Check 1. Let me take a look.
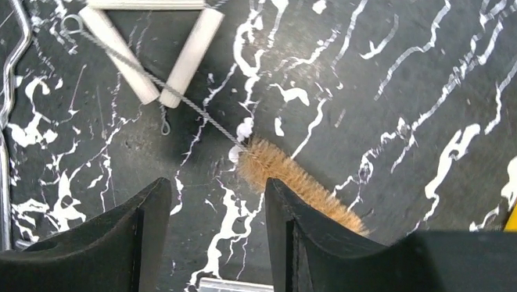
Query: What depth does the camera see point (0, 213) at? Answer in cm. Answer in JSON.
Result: {"result_cm": 19.2}
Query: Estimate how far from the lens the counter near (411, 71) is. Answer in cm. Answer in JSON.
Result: {"result_cm": 19.7}
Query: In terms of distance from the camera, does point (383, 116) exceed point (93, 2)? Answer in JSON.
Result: {"result": true}
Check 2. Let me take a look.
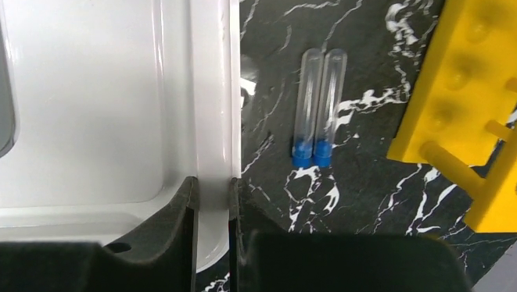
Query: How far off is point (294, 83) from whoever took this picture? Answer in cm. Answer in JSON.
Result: {"result_cm": 23.1}
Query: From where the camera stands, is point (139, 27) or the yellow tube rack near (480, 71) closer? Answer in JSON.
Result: {"result": "point (139, 27)"}
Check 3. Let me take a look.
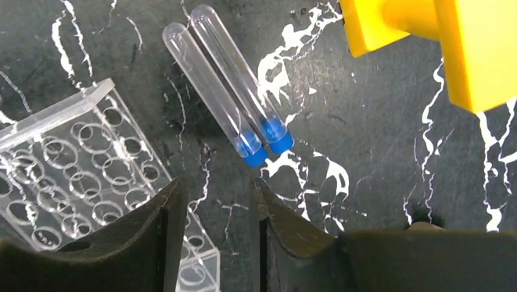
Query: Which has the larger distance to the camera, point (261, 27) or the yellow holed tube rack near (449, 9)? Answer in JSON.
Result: {"result": "point (261, 27)"}
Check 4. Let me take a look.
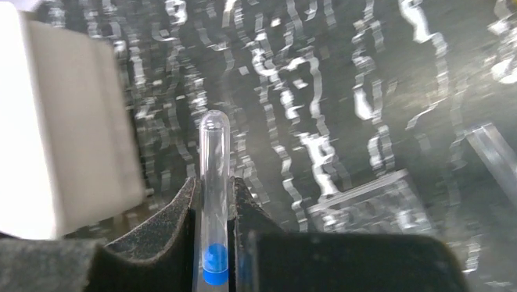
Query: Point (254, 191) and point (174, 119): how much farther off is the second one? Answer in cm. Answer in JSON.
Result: {"result_cm": 6.1}
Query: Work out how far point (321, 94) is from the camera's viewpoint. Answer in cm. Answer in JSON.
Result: {"result_cm": 32.0}
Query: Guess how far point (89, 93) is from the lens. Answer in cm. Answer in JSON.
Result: {"result_cm": 42.8}
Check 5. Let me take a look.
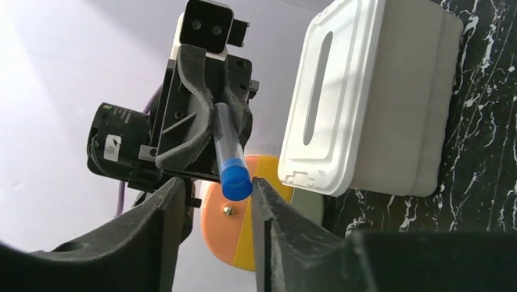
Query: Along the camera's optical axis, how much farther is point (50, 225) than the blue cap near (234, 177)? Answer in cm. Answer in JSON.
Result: {"result_cm": 62.5}
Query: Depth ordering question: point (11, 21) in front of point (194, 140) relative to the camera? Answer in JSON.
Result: {"result": false}
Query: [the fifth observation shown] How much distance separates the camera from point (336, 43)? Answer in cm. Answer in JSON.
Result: {"result_cm": 46.9}
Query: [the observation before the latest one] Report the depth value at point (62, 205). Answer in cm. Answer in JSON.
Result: {"result_cm": 35.7}
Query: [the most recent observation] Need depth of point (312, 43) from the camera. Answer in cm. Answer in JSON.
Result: {"result_cm": 56.3}
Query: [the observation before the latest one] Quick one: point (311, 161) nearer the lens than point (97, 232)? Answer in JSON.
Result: {"result": true}
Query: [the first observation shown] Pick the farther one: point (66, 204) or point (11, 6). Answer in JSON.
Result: {"result": "point (66, 204)"}
